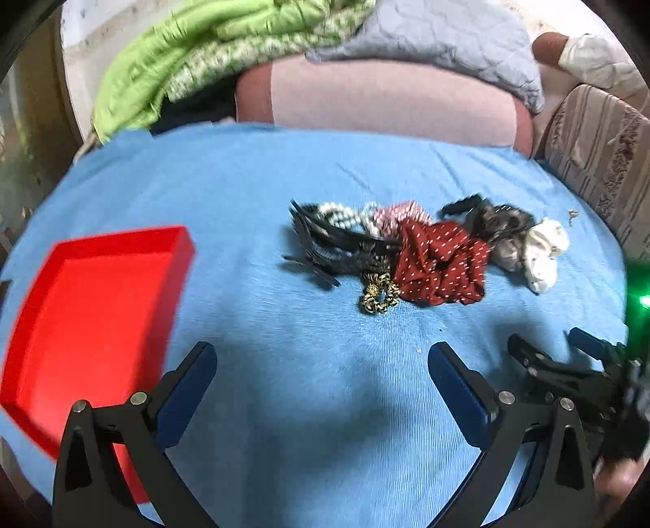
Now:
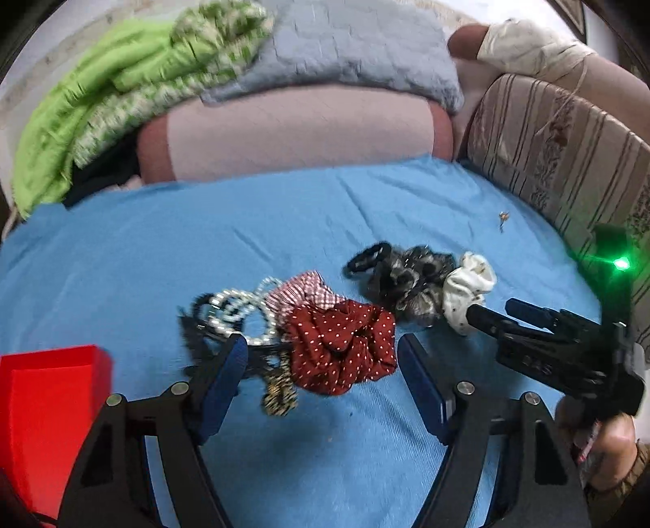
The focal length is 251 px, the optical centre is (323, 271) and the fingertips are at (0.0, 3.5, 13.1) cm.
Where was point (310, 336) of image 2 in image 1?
[420, 238]
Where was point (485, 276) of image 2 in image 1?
[560, 237]
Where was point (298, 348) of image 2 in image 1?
[406, 252]
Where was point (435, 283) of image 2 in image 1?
[518, 237]
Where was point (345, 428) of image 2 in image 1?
[434, 341]
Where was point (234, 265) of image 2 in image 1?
[337, 190]
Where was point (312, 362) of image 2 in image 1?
[417, 265]
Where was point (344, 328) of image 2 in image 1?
[450, 240]
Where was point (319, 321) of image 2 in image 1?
[428, 230]
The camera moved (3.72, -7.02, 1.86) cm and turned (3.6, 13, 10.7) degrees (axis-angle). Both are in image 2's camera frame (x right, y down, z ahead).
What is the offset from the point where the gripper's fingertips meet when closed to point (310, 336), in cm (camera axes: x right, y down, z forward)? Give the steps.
Same point in image 1: (420, 238)
Lens distortion: small
With the camera's turn undone = (420, 238) rotated by (-3.6, -13, -10.7) degrees = (353, 244)
Parallax in y = 244 − 336 = -92 px
Pixels from centre = 244 − 271 = -27 px
Depth = (focal length × move down − pixels from centre × move ahead) / parallax = (251 × (-7.02) − (-27) × 1.86) / (-92) = (-1762.02 − (-50.22)) / (-92) = -1711.8 / (-92) = 18.6 cm
Right of the camera = (x − centre x) × depth / focal length = (310 − 323) × 18.6 / 251 = -1.0 cm
Down from the camera = (y − centre y) × depth / focal length = (336 − 271) × 18.6 / 251 = 4.8 cm
Offset = (right, down, depth) − fingertips = (-1.0, 4.8, 18.6) − (0.0, 3.5, 13.1) = (-1.0, 1.3, 5.5) cm
Between the fingers? no
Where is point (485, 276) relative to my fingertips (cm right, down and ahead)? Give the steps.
Same point in image 1: (560, 237)
Lens distortion: too large to triangulate
Depth by eye ≈ 21.3 cm
Right of the camera ≈ 16.2 cm
Down from the camera ≈ 0.5 cm
Offset = (right, down, depth) − fingertips = (16.2, 0.5, 21.3) − (0.0, 3.5, 13.1) = (16.2, -3.0, 8.2) cm
Between the fingers? no
